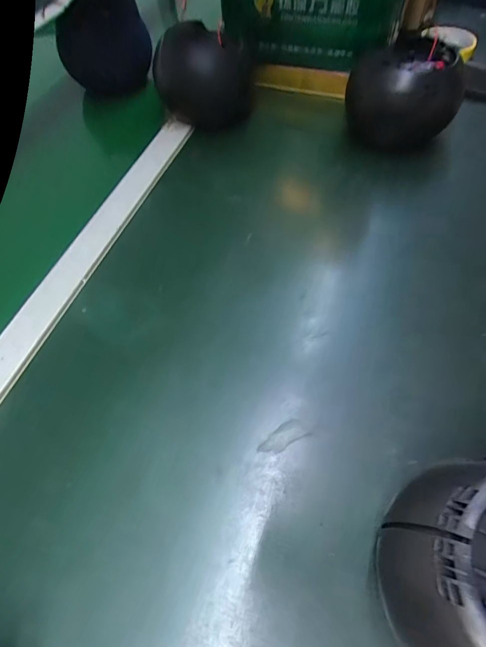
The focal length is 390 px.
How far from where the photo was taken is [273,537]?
0.262 m

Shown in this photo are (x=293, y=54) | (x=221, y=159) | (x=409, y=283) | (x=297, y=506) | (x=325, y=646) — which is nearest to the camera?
(x=325, y=646)

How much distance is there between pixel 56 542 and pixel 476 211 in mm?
490

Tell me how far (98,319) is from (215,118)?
374 millimetres

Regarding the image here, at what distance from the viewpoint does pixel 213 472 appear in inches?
11.40

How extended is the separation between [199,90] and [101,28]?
0.213 m

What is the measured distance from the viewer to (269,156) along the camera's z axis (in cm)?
62.0

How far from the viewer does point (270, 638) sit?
23.3 cm

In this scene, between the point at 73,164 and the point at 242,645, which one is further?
the point at 73,164

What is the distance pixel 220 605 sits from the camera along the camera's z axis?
24.4 cm

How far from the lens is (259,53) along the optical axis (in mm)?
564

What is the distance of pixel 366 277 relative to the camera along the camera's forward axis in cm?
39.3

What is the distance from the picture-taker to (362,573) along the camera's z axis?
247 millimetres

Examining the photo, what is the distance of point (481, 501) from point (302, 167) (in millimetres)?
546

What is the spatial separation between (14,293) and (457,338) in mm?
797

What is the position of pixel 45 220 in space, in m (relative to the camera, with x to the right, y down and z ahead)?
(-0.374, -0.195, 0.736)

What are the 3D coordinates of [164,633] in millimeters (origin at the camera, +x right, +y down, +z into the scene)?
(-48, 192, 240)

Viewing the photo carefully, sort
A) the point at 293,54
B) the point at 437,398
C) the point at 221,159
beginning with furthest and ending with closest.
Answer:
the point at 221,159 → the point at 293,54 → the point at 437,398

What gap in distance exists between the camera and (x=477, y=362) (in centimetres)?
33.2

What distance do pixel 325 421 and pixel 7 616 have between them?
0.249 m

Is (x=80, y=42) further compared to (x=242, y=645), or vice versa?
(x=80, y=42)

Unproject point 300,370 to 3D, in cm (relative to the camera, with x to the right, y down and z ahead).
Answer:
(5.0, 4.0, 33.4)

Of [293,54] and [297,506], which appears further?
[293,54]
